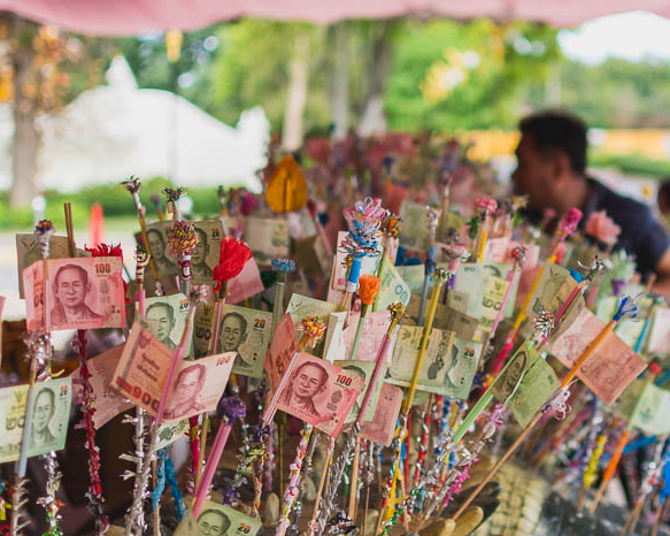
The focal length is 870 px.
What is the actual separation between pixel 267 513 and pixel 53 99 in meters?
12.4

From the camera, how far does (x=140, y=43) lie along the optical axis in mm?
12381

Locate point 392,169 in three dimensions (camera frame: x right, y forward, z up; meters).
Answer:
(0.21, 3.15, 0.36)

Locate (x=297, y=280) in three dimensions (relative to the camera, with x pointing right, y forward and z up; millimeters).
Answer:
(-81, 1883, -26)

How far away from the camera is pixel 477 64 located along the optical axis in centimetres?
1984

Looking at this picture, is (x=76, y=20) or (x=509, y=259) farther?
(x=76, y=20)

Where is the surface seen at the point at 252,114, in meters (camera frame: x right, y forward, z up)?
(-2.04, 21.57, 3.81)

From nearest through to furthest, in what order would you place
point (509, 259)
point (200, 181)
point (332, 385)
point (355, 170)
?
point (332, 385) < point (509, 259) < point (355, 170) < point (200, 181)

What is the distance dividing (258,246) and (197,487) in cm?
73

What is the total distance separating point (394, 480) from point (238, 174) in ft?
37.1

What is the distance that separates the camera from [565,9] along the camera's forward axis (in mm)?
4695

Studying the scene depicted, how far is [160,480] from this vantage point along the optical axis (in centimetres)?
137

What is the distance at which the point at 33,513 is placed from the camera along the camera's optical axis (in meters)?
1.90

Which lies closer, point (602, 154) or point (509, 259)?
point (509, 259)

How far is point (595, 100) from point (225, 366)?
4327 centimetres

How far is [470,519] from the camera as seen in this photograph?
155 centimetres

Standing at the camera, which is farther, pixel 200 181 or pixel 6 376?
pixel 200 181

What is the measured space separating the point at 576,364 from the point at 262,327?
519 millimetres

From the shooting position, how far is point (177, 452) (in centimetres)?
169

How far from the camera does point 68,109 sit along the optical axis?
13.9 m

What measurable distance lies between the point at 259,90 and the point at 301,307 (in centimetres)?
2001

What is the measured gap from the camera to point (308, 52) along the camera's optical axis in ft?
43.0

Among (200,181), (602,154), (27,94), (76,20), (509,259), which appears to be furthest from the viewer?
(602,154)
